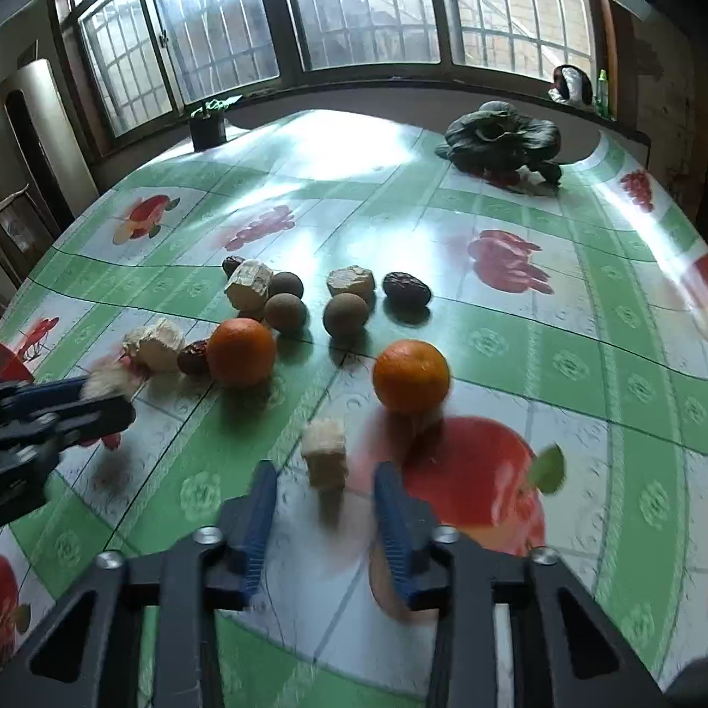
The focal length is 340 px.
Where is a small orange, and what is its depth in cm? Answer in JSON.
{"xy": [412, 374], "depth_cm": 12.8}
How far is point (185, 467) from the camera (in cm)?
14.7
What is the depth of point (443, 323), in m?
0.18
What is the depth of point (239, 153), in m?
0.38
